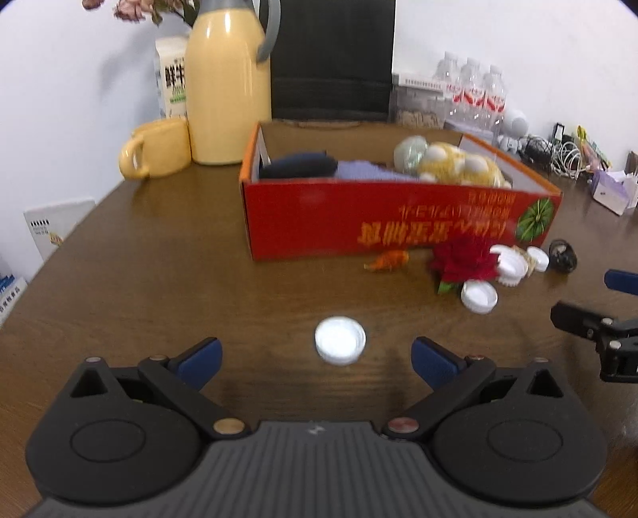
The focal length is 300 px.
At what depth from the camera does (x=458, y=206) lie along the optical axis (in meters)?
0.23

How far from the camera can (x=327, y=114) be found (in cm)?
52.3

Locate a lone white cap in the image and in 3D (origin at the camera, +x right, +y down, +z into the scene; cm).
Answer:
(340,340), at (1.4, 4.5, 17.7)

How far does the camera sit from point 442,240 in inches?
9.97

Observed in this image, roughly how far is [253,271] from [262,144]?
7.82 inches

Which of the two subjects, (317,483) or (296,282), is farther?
(296,282)

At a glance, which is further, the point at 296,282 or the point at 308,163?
the point at 308,163

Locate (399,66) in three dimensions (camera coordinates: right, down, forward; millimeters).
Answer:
(187, -456, 549)

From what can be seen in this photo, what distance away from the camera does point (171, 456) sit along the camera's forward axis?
4.5 cm

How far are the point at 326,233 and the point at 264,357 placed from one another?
0.11 metres

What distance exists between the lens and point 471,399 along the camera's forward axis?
7.2 cm

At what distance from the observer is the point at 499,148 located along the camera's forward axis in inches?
24.94

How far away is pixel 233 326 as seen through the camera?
19.1 centimetres

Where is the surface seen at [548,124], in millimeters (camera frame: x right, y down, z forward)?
(674, -415, 599)

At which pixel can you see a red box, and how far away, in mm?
(399, 215), 228 mm

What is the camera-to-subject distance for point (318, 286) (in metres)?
0.22

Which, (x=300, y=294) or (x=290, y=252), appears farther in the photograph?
(x=290, y=252)

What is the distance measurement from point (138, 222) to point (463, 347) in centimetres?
34.6

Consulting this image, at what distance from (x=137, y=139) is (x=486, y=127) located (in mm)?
729
